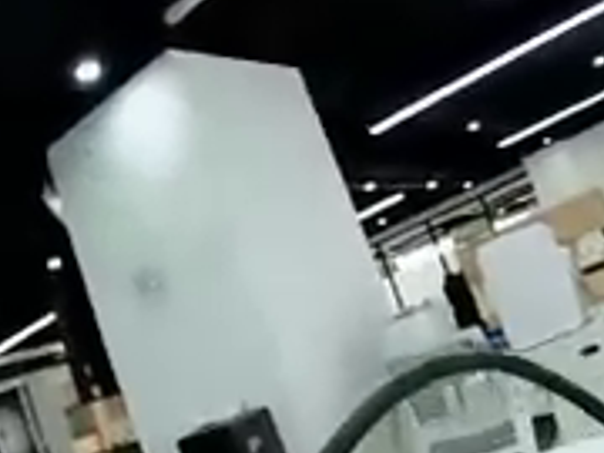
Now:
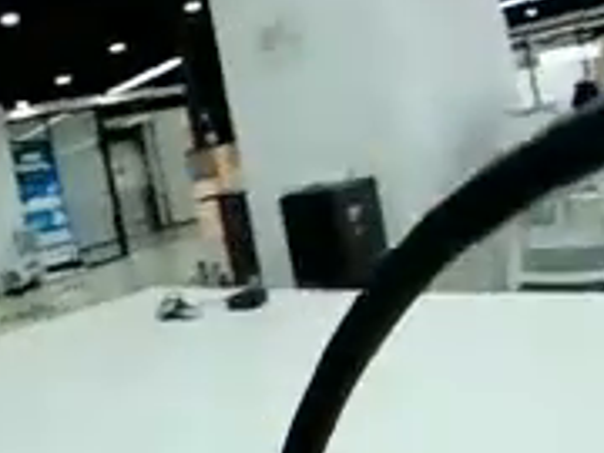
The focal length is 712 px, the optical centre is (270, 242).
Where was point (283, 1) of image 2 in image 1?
[149, 244]
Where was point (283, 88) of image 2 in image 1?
[161, 331]
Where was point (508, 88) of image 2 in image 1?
[378, 297]
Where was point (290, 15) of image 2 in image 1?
[157, 257]
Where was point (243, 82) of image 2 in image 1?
[118, 331]
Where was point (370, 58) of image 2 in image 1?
[243, 291]
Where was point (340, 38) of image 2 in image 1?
[211, 275]
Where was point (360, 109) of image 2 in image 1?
[240, 341]
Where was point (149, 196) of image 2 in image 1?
out of view
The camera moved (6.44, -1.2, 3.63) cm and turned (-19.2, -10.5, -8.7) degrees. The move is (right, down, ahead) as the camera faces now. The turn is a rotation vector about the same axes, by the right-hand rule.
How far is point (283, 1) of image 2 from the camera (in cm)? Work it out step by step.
In image 1: (149, 244)
Lens distortion: too large to triangulate
Depth ≈ 314.4 cm
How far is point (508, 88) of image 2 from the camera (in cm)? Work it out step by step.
In image 1: (378, 297)
Lens distortion: too large to triangulate
Depth ≈ 335.5 cm
